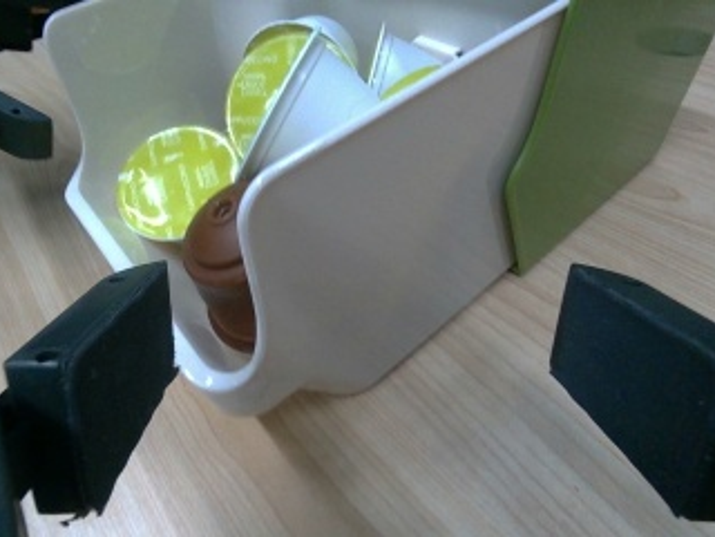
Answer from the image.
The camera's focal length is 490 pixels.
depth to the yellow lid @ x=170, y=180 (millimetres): 191
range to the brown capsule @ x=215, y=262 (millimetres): 124
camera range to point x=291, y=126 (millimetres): 129
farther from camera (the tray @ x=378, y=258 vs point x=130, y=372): tray @ x=378, y=258
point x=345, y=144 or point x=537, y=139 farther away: point x=537, y=139
